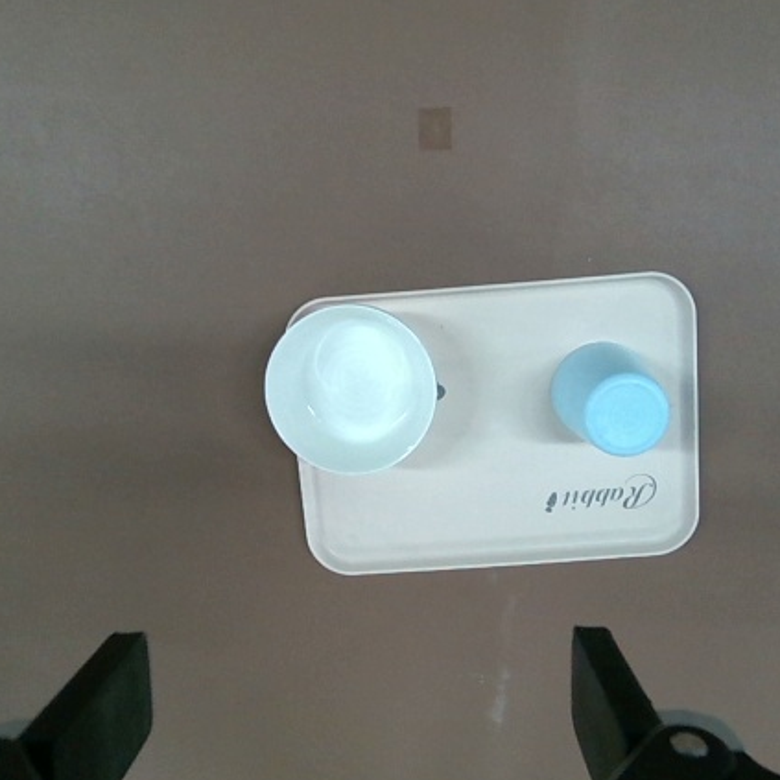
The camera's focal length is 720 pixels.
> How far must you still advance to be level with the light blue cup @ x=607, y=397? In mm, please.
295 millimeters or so.
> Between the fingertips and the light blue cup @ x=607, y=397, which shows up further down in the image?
The fingertips are further down in the image.
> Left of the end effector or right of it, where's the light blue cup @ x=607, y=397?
Looks like right.
